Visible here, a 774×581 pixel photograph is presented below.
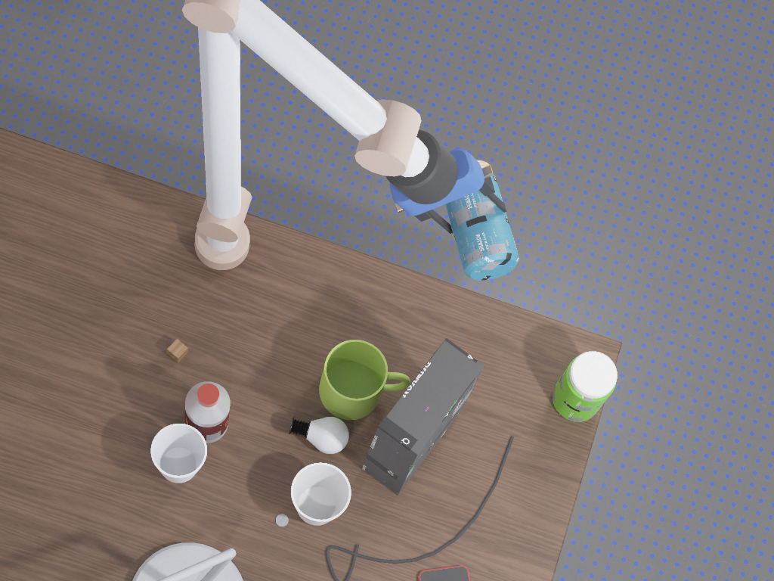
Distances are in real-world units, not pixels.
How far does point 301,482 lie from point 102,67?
1270 mm

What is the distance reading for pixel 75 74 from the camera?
3502 millimetres

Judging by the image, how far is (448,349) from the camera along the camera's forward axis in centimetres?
244.0

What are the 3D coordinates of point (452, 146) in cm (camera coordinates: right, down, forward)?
(12.7, -27.9, 353.8)

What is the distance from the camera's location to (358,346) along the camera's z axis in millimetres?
2584

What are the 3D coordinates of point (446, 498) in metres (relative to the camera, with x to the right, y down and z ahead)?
(0.084, 0.295, 2.602)

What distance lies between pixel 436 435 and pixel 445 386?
0.096 m

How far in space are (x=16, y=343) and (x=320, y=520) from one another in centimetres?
51.3

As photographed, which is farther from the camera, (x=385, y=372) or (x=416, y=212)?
(x=385, y=372)

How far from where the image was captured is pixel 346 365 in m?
2.649

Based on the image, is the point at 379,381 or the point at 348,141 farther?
the point at 348,141

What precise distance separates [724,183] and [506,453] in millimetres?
1153

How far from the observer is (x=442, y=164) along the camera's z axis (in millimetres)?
2148

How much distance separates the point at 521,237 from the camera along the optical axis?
3.487 meters

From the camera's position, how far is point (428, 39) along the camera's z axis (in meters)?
3.612

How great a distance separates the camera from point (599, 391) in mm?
2546

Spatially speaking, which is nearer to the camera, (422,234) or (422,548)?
(422,548)
